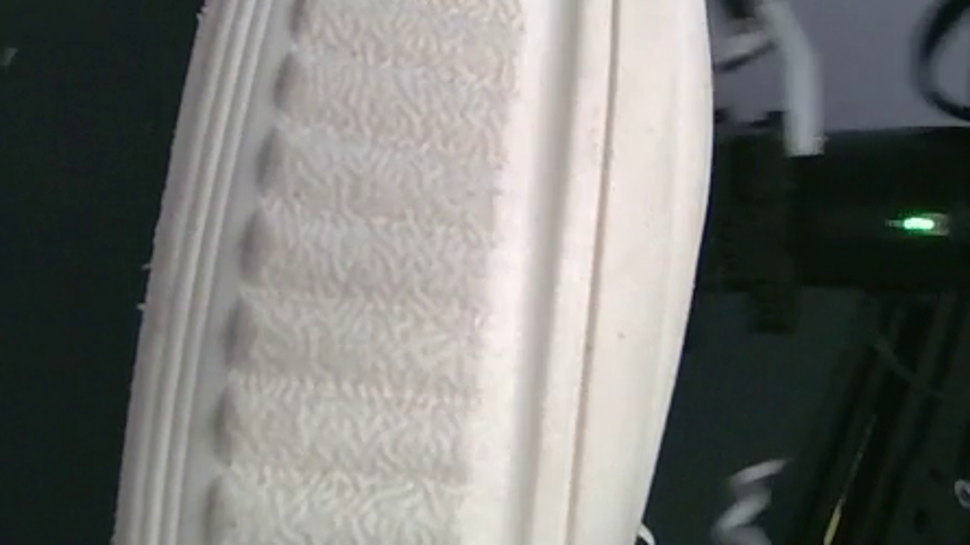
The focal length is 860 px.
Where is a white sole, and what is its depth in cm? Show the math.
Position in the image: (430, 221)
Endpoints: (160, 228), (685, 315)
Span in the image = √((685 - 160)² + (315 - 228)²) = 532 px
True span ≈ 4.1 cm
Depth = focal length × true span / span in the image = 860 × 4.1 / 532 = 6.6 cm
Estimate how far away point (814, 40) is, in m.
0.616
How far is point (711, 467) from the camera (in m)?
0.494
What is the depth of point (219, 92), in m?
0.064
